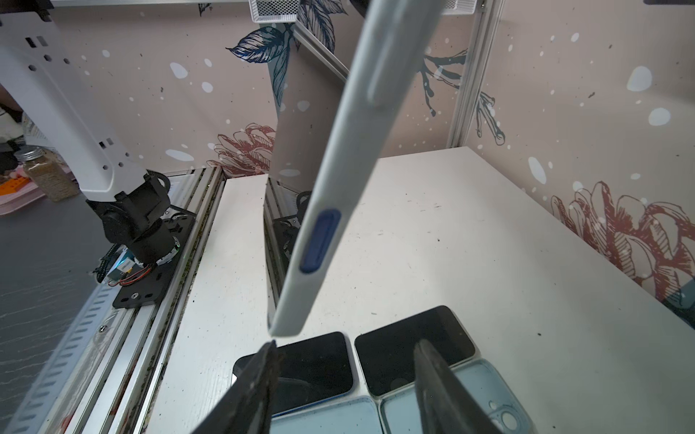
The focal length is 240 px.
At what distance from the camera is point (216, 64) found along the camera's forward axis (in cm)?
56.8

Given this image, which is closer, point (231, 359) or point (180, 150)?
point (231, 359)

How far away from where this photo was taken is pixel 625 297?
368mm

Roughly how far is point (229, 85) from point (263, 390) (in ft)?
2.213

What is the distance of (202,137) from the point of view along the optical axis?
653 mm

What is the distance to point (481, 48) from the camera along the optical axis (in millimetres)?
627

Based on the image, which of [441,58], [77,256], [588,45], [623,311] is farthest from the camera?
[441,58]

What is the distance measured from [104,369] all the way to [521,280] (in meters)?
0.611

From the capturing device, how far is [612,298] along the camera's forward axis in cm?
36.7

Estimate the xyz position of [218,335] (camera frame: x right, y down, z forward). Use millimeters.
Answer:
(-182, 164, 348)

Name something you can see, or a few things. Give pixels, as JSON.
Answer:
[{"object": "dark blue side button", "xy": [319, 240]}, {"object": "phone case", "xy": [357, 150]}]

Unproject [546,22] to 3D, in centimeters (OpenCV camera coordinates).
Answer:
(39.9, -35.5, 48.5)

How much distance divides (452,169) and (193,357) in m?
0.651

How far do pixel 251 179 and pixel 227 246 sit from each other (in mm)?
229

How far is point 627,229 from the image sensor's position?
402 mm

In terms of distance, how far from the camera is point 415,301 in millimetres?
376

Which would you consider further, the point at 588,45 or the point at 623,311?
the point at 588,45

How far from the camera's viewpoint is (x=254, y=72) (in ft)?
1.935
